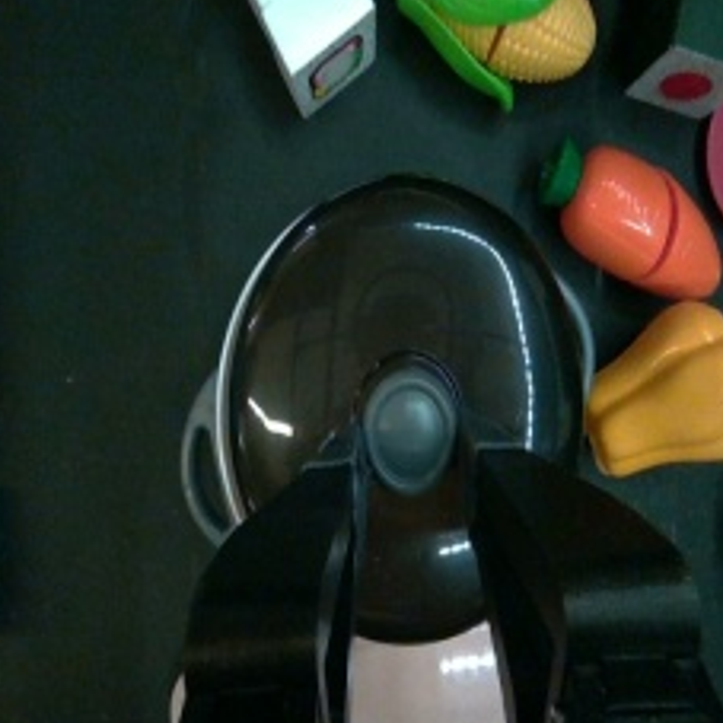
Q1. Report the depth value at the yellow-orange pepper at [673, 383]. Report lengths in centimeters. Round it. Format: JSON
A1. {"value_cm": 19}

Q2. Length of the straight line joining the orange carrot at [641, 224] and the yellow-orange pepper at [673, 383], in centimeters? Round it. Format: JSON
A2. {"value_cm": 5}

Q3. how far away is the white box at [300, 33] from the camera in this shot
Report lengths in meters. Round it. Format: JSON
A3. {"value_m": 0.20}

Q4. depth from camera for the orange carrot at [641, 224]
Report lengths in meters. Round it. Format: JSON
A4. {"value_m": 0.20}

